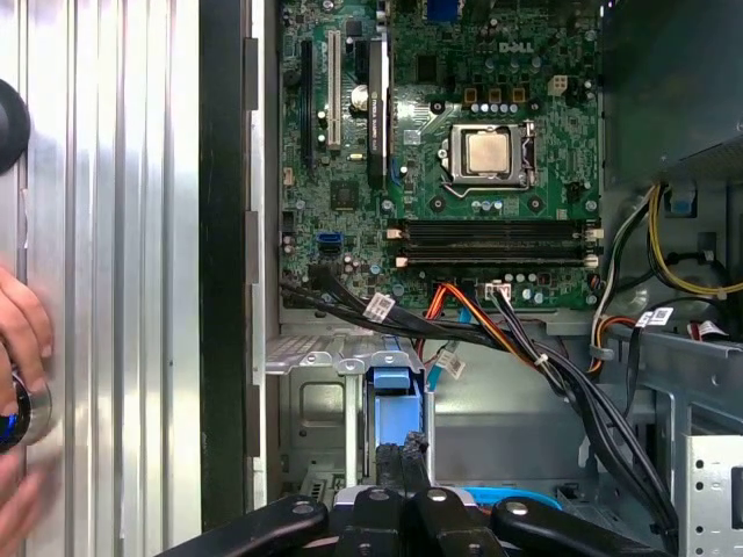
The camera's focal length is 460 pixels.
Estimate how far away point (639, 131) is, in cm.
31.4
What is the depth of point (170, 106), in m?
0.370
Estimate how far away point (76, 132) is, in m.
0.369
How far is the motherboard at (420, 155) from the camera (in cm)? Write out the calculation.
Physical span ≈ 24.3 cm
Endpoints: (282, 155), (599, 155)
Span in pixels = 599 − 282 = 317 px
Depth = focal length × physical span ÷ span in pixels = 460 × 24.3 ÷ 317 = 35.3 cm
